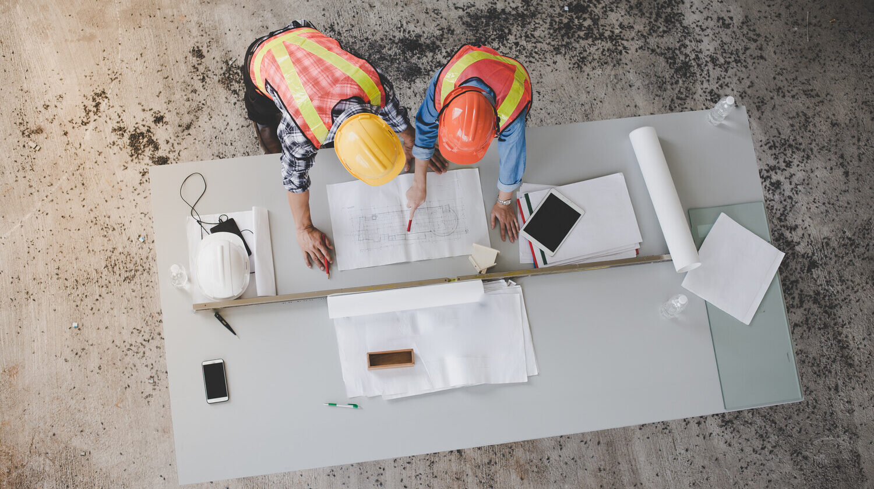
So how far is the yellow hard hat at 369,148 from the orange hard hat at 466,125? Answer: Approx. 0.32 metres
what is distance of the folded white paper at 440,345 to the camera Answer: Approx. 2.16 metres
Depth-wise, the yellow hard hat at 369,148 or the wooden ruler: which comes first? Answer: The yellow hard hat
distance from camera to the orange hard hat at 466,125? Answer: Approx. 1.74 metres
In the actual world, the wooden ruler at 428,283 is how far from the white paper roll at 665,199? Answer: Approx. 1.03 metres
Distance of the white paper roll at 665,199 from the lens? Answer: Approx. 2.21 metres
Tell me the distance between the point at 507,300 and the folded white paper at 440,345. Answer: Approx. 0.33 metres
